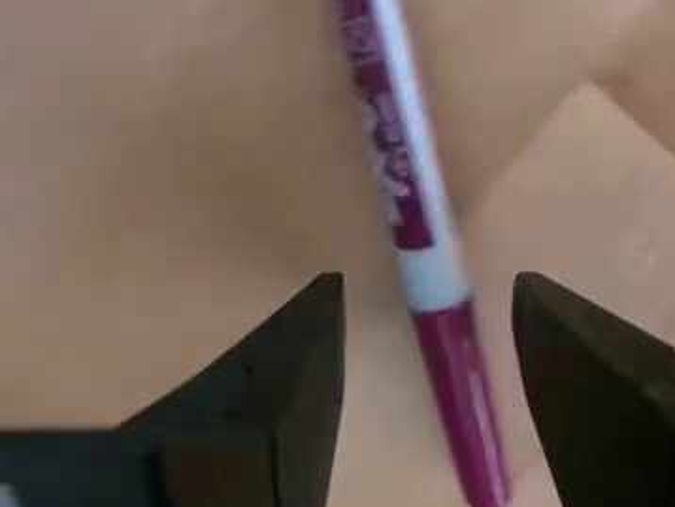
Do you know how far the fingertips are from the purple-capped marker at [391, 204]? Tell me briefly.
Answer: About 1.9 cm.
